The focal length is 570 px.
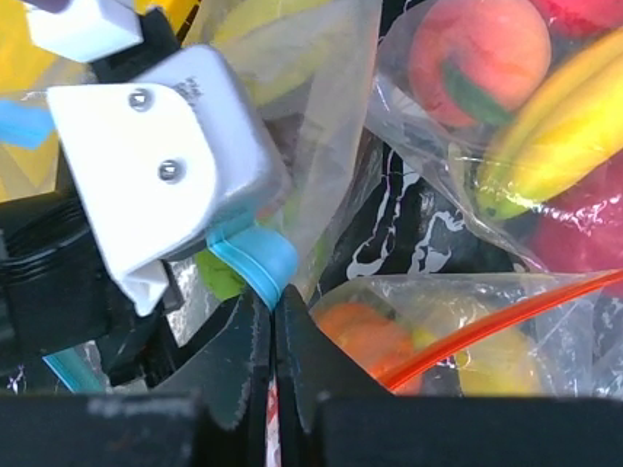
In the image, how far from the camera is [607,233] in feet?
0.91

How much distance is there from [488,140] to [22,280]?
9.33 inches

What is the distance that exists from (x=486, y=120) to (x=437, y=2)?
0.07 meters

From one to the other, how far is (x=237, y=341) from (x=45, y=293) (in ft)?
0.33

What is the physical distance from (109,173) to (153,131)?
0.01 meters

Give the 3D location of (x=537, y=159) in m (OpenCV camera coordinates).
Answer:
(0.107, -0.035, 0.275)

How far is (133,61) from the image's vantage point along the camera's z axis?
0.14 meters

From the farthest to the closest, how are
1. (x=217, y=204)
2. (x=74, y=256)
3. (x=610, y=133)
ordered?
(x=610, y=133) → (x=74, y=256) → (x=217, y=204)

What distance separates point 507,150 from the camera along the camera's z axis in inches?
11.64

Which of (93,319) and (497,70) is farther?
(497,70)

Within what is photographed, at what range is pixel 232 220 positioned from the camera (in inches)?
5.34

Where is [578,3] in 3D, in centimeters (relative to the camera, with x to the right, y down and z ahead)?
(13.4, -11.6, 29.1)

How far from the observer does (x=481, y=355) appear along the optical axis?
28.1 cm

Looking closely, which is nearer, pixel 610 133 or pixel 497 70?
pixel 610 133

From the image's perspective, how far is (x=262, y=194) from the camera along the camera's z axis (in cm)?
13.6

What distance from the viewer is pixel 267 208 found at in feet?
0.46

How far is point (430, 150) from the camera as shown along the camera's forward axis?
0.29 meters

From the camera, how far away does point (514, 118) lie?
30.1cm

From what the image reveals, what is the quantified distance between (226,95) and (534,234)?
20.8cm

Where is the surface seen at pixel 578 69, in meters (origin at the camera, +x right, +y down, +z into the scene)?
(0.132, -0.082, 0.287)

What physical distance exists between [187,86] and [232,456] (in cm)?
10.5

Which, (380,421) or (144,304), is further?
(144,304)

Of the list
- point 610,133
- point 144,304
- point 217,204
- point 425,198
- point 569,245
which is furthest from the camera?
point 425,198
